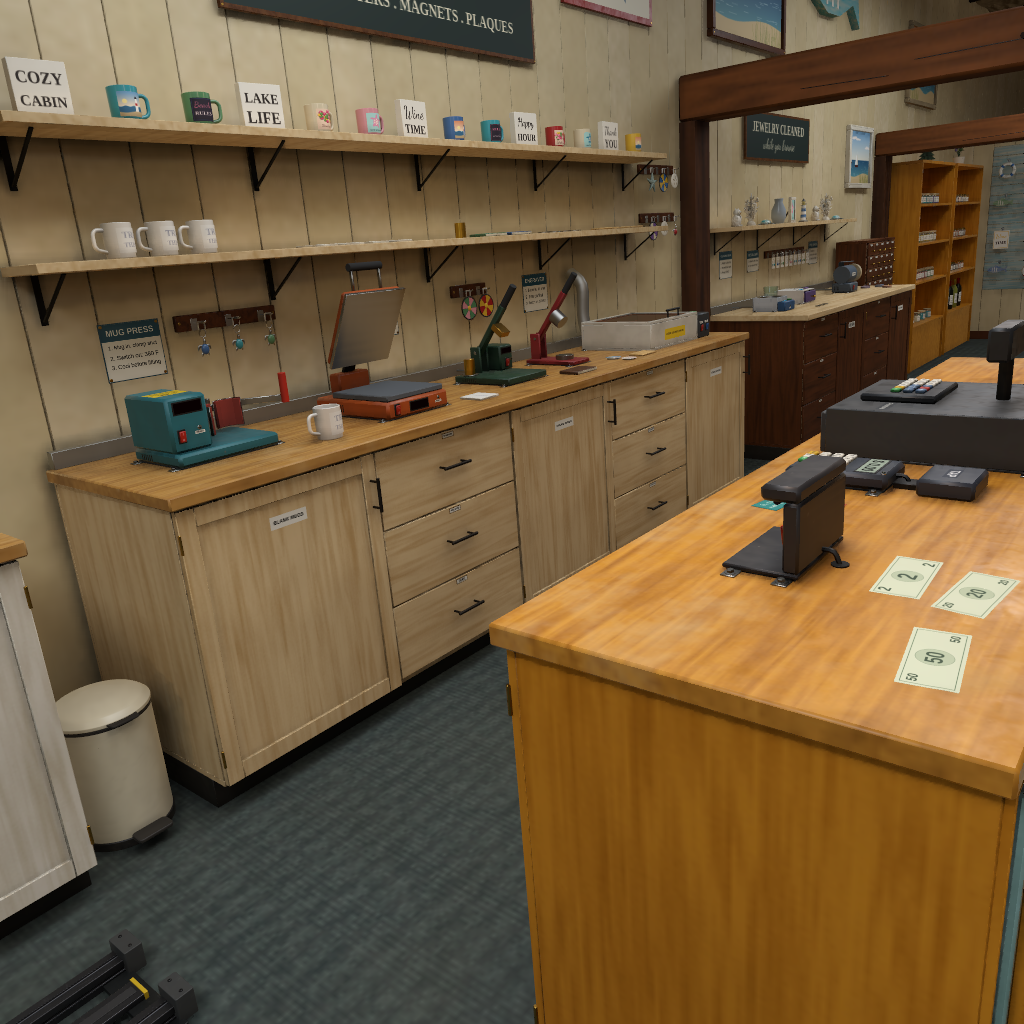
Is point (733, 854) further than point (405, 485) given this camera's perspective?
No

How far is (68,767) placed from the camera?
75.03 inches

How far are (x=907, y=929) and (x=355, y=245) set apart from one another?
255.9 cm

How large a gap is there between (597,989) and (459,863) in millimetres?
806

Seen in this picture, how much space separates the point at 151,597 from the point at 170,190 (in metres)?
1.26

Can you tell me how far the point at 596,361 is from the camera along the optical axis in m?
3.71

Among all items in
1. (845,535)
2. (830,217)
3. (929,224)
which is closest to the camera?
(845,535)

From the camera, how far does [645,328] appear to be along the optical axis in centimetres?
387.9

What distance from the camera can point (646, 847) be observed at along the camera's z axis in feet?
3.75

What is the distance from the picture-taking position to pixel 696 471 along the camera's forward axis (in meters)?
4.14

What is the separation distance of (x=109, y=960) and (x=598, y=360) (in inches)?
110.60

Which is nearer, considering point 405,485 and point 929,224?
point 405,485

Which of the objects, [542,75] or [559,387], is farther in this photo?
[542,75]

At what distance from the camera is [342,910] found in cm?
192.6

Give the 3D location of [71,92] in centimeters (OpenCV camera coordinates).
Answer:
(-121.0, -115.2, 233.7)

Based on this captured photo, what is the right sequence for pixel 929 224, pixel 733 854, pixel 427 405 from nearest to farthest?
pixel 733 854 → pixel 427 405 → pixel 929 224

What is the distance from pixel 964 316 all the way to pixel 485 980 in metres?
9.79

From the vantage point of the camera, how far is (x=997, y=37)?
380.7 cm

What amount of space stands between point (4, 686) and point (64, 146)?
1.49 m

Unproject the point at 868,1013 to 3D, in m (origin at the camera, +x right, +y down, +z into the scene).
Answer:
(0.416, 0.585, 0.993)

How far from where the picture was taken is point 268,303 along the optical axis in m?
2.91

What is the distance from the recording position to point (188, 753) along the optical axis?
235.0 cm

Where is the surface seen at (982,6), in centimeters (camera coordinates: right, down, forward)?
(529.7, -569.1, 957.9)
